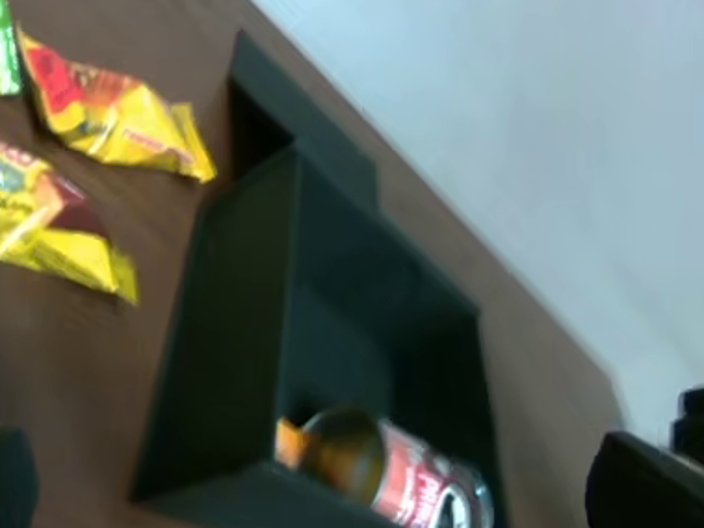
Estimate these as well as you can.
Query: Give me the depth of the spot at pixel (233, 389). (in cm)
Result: roughly 24.8 centimeters
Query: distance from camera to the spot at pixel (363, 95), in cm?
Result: roughly 68.9 centimeters
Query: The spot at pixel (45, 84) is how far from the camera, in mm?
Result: roughly 270 millimeters
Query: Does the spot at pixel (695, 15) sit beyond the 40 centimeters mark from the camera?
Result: yes
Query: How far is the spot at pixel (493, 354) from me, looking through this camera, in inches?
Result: roughly 26.3 inches
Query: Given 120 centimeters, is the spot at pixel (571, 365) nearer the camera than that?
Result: yes
